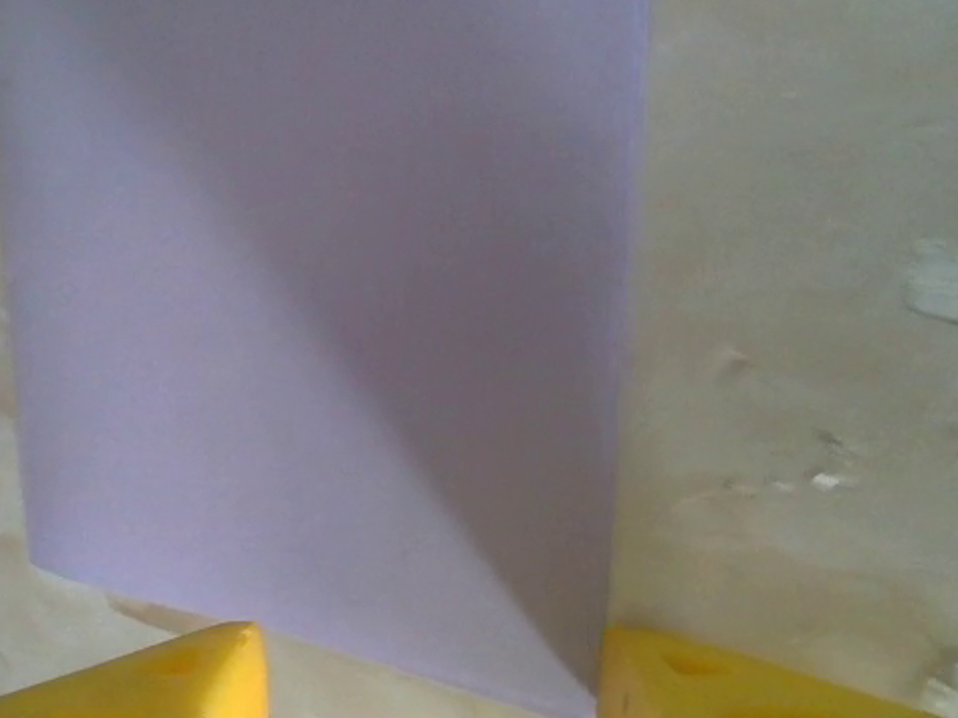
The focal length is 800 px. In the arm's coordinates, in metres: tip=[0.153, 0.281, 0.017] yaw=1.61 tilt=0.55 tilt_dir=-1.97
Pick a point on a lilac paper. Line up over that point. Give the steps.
Lilac paper: pixel (317, 113)
Where the gripper would land: (470, 623)
Gap right in the image ≈ -0.021 m
Gap up in the image ≈ 0.064 m
Image right, in the arm's axes = (cos(yaw), sin(yaw)) = (cos(1.61), sin(1.61)) = (-0.039, 0.999)
Image up, in the arm's axes = (-sin(yaw), cos(yaw)) = (-0.999, -0.039)
Move = gap right × image right + gap up × image up = -0.021 × (-0.039, 0.999) + 0.064 × (-0.999, -0.039) = (-0.063, -0.023) m
Target = tip + move = (0.153, 0.281) + (-0.063, -0.023) = (0.090, 0.258) m
Distance to move = √((-0.063)² + (-0.023)²) = 0.067 m
Lined up already (within 0.02 m)? 0.067 ≥ 0.02, so no
